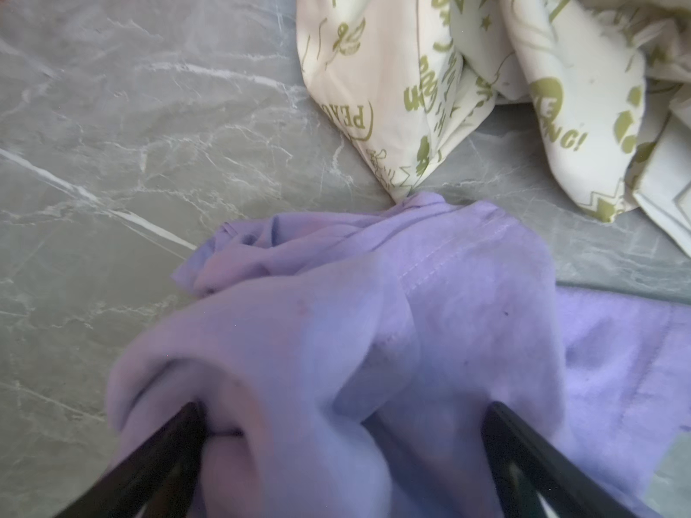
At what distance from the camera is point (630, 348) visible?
163mm

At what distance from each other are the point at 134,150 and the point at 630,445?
14.07 inches

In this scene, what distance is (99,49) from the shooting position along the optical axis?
0.778 ft

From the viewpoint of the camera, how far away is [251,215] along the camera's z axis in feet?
0.653

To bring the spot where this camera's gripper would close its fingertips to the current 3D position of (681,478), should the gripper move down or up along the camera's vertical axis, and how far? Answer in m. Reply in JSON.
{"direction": "down", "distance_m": 0.057}

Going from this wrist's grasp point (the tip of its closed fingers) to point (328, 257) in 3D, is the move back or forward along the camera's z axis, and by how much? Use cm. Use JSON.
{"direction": "forward", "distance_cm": 2.2}

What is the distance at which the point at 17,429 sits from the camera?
0.187m

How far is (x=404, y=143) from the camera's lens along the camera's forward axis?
0.160 m

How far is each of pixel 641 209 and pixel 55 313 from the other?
38.7 cm

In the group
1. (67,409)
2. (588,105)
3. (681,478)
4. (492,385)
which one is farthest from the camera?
(67,409)

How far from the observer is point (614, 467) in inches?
6.05

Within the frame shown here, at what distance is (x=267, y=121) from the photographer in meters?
0.212

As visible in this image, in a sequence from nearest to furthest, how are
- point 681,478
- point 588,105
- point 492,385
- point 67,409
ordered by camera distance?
1. point 492,385
2. point 588,105
3. point 681,478
4. point 67,409

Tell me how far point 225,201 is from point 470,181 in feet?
0.550

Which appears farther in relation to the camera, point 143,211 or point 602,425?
point 143,211

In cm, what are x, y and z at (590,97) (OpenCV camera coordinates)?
(11.1, -6.8, 13.0)

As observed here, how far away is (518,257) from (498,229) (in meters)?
0.023

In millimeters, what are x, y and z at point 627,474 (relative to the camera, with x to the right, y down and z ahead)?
(148, 105, 153)

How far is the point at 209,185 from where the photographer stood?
0.206 metres

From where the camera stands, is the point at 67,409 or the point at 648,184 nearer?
the point at 648,184

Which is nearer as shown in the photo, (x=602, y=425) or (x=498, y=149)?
(x=602, y=425)

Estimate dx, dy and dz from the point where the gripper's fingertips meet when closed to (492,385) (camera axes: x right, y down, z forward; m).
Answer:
(0.051, -0.009, 0.005)

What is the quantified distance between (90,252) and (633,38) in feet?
1.094

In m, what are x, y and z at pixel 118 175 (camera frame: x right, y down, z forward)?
(-0.167, -0.058, 0.214)

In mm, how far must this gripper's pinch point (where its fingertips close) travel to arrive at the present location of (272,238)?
88

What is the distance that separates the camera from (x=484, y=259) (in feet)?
0.388

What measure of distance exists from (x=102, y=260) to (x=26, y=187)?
0.089 metres
